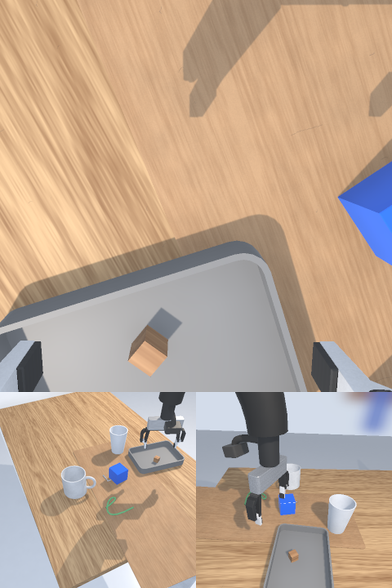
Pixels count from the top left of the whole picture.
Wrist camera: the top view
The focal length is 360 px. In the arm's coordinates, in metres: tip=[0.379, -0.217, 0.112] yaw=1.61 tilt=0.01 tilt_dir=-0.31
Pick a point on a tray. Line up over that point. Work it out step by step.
Tray: pixel (187, 312)
Where the gripper would land: (176, 246)
Offset right in the image ≈ 0.007 m
Offset up in the image ≈ -0.048 m
Image right, in the arm's axes = (cos(yaw), sin(yaw)) = (cos(1.61), sin(1.61)) = (-0.039, 0.999)
Image up, in the arm's axes = (-sin(yaw), cos(yaw)) = (-0.999, -0.039)
Move = offset right · image right + offset up · image up = 0.007 · (-0.039, 0.999) + (-0.048) · (-0.999, -0.039) = (0.048, 0.009) m
Target = tip + move = (0.379, -0.217) + (0.048, 0.009) = (0.427, -0.208) m
Distance to move = √(0.048² + 0.009²) = 0.049 m
Already lined up (within 0.02 m)? 0.049 ≥ 0.02, so no
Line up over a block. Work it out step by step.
Block: pixel (149, 350)
Where the gripper would land: (176, 246)
Offset right in the image ≈ -0.020 m
Offset up in the image ≈ -0.065 m
Image right, in the arm's axes = (cos(yaw), sin(yaw)) = (cos(1.61), sin(1.61)) = (-0.039, 0.999)
Image up, in the arm's axes = (-sin(yaw), cos(yaw)) = (-0.999, -0.039)
Move = offset right · image right + offset up · image up = -0.020 · (-0.039, 0.999) + (-0.065) · (-0.999, -0.039) = (0.066, -0.017) m
Target = tip + move = (0.379, -0.217) + (0.066, -0.017) = (0.445, -0.234) m
Distance to move = √(0.066² + (-0.017)²) = 0.068 m
Already lined up (within 0.02 m)? 0.068 ≥ 0.02, so no
